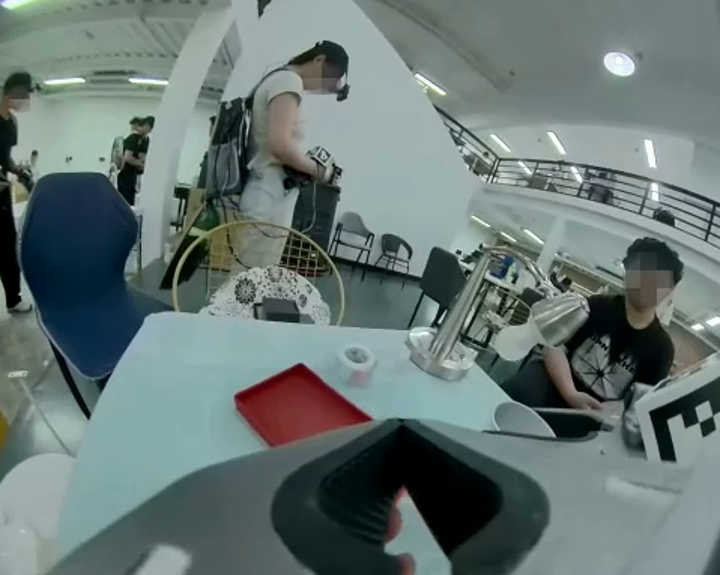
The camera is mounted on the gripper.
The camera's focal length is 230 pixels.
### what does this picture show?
a wide-angle view from a gripper over a light blue table with a red tray and a metal lamp, in a large room with several people around.

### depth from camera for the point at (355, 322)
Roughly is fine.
About 1.9 m.

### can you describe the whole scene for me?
a gripper is held over a pale blue table with a red tray, a roll of tape and a silver desk lamp on it. a person in a black t-shirt sits to the right, and someone with a backpack and head-mounted gear stands behind the table. the room is big and white, with a railed upper level and a few other people in the background.

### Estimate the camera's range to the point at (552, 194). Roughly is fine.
About 3.2 m.

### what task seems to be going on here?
it looks like someone is using a gripper to handle things on a table, though the exact task isn't clear.

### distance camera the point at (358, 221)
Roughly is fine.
About 2.9 m.

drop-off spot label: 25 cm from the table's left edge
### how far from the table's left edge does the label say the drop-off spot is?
25 cm

